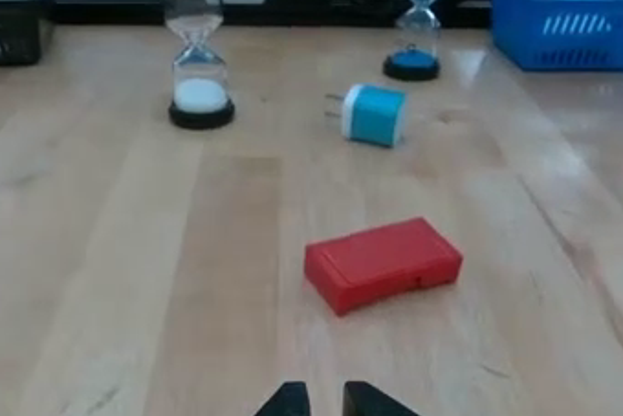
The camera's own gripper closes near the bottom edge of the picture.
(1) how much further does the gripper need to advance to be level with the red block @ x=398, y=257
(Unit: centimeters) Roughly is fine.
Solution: 15 centimeters.
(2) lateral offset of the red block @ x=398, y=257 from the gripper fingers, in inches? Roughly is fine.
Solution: 2 inches right.
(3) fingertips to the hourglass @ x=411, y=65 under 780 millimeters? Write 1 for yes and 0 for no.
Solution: 1
